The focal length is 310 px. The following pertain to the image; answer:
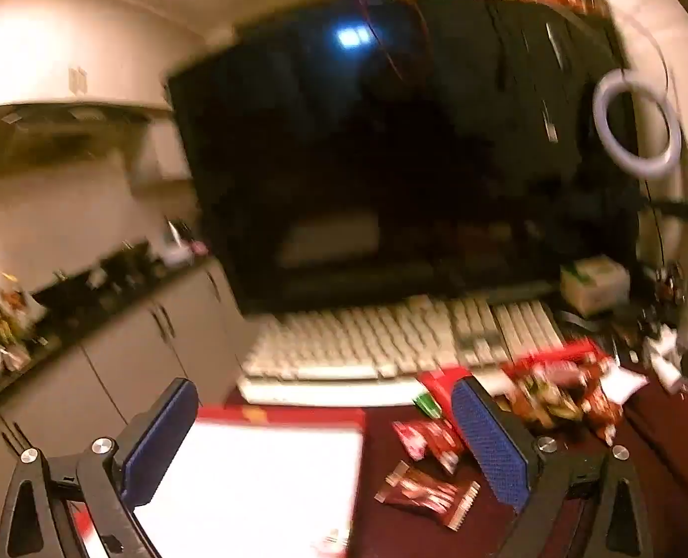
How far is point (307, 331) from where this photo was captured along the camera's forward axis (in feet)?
1.475

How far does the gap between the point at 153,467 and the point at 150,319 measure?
116.1cm

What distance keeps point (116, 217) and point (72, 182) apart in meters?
0.359

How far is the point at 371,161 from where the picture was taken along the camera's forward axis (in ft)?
1.223

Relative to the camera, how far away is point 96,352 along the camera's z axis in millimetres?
724

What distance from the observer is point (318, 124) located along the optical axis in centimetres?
35.4

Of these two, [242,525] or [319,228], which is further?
[319,228]

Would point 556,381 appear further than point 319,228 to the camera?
No

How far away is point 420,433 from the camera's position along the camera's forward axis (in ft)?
0.879

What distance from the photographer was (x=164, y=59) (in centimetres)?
126.1

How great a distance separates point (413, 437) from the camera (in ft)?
0.869

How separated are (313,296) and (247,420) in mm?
216

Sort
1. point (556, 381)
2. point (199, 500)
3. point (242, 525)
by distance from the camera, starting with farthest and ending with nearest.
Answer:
point (556, 381) > point (199, 500) > point (242, 525)

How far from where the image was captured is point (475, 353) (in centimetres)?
35.2

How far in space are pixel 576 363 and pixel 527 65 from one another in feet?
1.216

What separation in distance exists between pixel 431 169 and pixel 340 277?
20.2 cm

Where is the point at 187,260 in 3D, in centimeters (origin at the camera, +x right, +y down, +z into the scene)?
(-71.4, -9.0, 127.7)

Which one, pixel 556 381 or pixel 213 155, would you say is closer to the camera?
pixel 556 381

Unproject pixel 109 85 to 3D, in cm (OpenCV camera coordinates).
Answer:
(-106.3, -93.0, 89.6)

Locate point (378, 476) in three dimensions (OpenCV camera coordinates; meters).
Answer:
(0.035, 0.186, 0.248)

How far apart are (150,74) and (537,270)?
6.312 feet

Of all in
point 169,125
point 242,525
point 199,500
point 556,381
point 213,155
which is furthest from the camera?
point 169,125

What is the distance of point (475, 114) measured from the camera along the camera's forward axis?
0.323 m
